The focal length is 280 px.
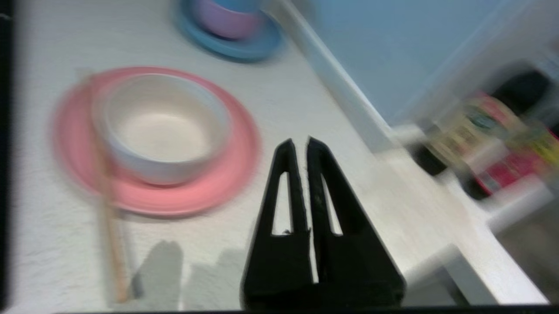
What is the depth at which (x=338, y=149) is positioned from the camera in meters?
0.413

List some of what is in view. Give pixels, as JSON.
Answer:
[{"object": "light wooden stick", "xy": [109, 218]}, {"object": "blue plate", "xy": [244, 48]}, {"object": "pink bowl", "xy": [222, 21]}, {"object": "counter", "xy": [283, 104]}, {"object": "pink plate", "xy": [218, 183]}, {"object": "white bowl", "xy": [161, 126]}]
